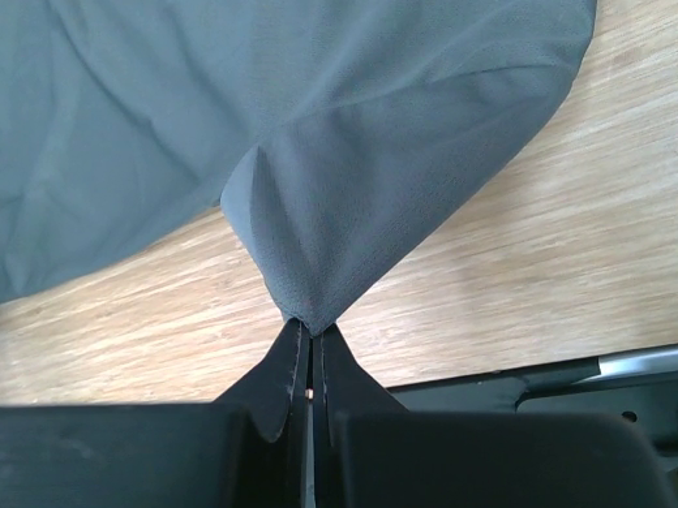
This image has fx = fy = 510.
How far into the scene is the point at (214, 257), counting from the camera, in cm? Approximately 33.8 cm
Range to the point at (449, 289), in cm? Approximately 27.2 cm
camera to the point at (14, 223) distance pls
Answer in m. Approximately 0.428 m
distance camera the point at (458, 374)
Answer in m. Approximately 0.276 m
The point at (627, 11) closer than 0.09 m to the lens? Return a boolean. False
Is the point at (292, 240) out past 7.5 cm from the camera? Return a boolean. True
